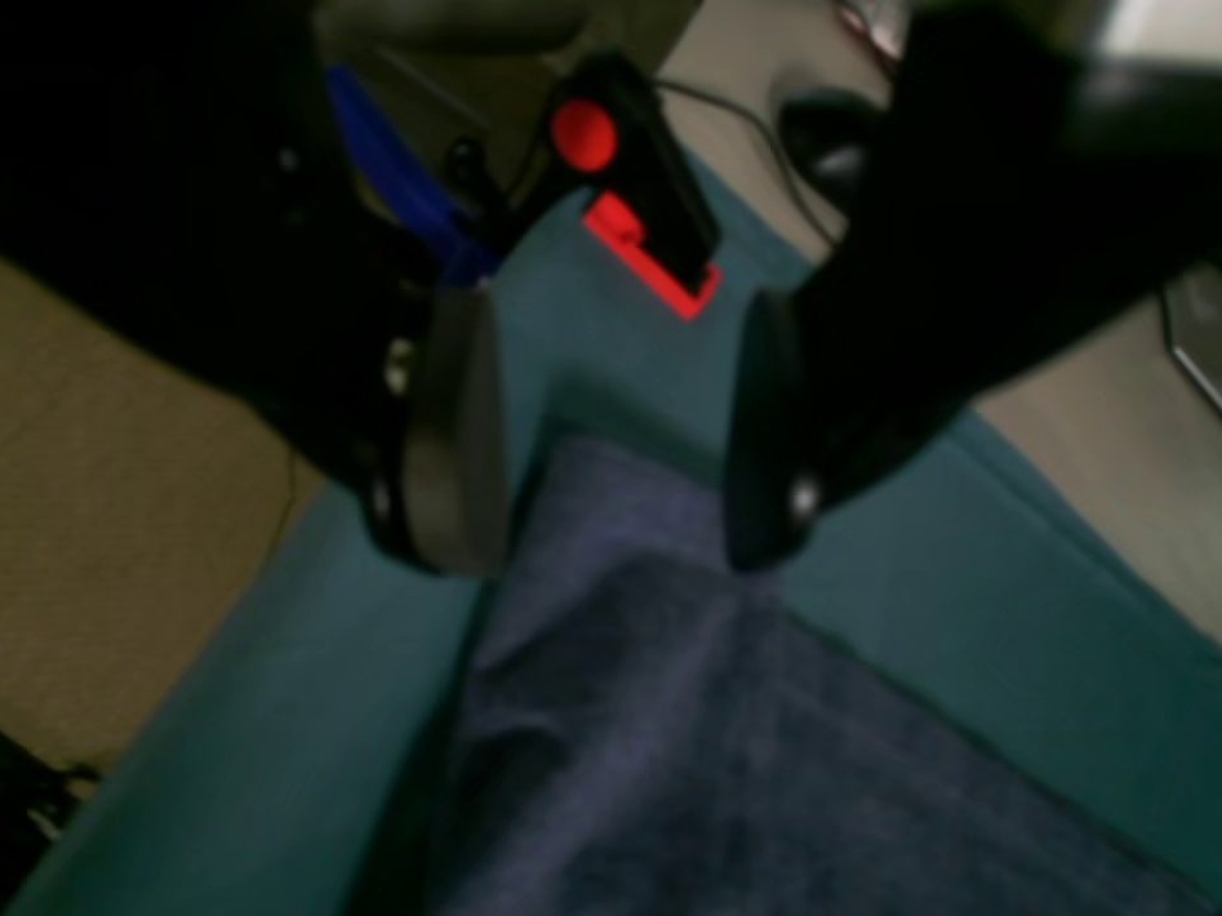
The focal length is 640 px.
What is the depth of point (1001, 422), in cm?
38.2
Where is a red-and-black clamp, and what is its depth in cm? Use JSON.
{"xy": [608, 137], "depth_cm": 23.8}
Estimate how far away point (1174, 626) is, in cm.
39.0
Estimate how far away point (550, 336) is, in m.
0.23
